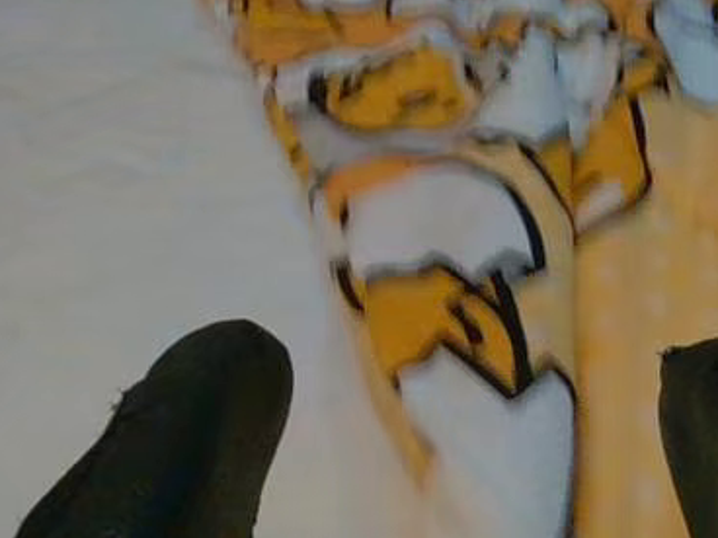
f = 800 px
**Question:** i need the depth for the surface at 621,468
(in cm) No need to be exact. Answer in JSON.
**Answer:** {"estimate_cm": 26}

**Question:** When you look at this photo, can you tell me which of the two, the surface at 375,45 or the surface at 637,316, is positioned farther away from the camera that took it? Answer in JSON.
**Answer:** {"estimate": "surface at 375,45"}

**Question:** What distance is the surface at 332,43 from the camera at in cm? No need to be exact. Answer in JSON.
**Answer:** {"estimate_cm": 63}

**Question:** Need the closer of the surface at 350,361 and the surface at 112,195 to the camera. Answer in JSON.
**Answer:** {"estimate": "surface at 350,361"}

**Question:** how far is the surface at 350,361 from the surface at 637,316 in real life
(in cm) No need to be exact. Answer in JSON.
**Answer:** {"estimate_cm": 12}

**Question:** Determine whether the surface at 211,334 is positioned at a distance of less than 5.8 centimeters from the camera. Answer in JSON.
**Answer:** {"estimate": false}

